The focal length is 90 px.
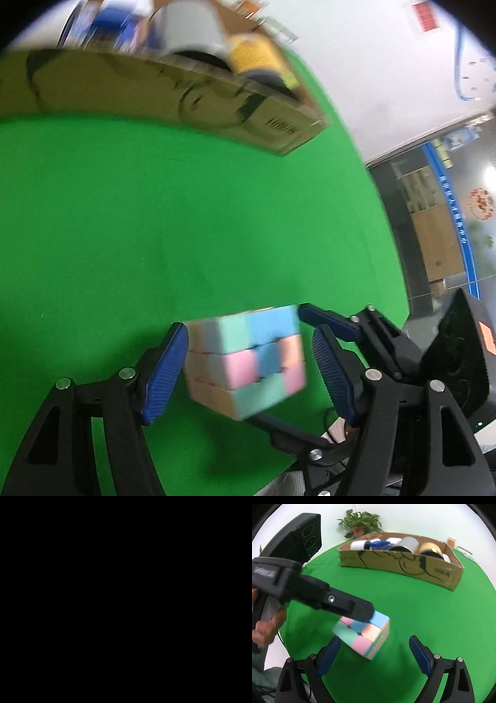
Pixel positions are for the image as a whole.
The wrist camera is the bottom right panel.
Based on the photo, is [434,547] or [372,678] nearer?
[372,678]

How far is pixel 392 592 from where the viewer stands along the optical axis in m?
0.211

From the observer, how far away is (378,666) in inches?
5.03

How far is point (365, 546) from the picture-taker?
255 millimetres

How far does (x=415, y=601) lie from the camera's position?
0.610 feet

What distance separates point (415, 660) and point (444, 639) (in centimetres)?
6.8

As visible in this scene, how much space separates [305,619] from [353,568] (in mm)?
235

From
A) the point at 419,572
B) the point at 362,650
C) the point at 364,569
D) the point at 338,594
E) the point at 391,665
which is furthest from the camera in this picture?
the point at 364,569

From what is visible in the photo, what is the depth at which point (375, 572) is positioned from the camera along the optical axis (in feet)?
0.884

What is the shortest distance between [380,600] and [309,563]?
0.763 metres

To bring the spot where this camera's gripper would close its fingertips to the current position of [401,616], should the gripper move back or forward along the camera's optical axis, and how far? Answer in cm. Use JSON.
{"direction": "forward", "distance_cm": 4.2}

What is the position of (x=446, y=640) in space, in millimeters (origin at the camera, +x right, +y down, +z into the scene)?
(130, 55, 125)

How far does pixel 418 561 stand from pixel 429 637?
18.2 centimetres

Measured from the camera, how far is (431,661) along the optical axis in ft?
0.200

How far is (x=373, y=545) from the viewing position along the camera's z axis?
237 millimetres

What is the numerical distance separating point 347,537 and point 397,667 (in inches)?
46.24

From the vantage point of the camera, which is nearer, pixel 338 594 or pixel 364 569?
pixel 338 594

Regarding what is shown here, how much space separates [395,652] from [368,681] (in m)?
0.064

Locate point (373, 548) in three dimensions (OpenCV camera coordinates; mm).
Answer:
(-1, -187, 244)

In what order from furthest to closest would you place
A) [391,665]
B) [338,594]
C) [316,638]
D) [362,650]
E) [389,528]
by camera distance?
[389,528]
[316,638]
[391,665]
[362,650]
[338,594]

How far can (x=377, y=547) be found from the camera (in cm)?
24.3

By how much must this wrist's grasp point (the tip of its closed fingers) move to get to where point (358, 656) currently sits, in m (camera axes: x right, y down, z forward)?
(-0.026, 0.042, 0.012)

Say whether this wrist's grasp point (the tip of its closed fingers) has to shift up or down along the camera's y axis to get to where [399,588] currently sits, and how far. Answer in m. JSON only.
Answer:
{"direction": "up", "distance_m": 0.088}

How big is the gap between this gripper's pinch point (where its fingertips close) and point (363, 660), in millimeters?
50

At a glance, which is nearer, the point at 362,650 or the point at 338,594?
the point at 338,594

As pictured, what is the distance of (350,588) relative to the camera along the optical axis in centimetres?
24.7

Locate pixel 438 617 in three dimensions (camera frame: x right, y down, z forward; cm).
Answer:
(12.7, 1.6, 15.4)
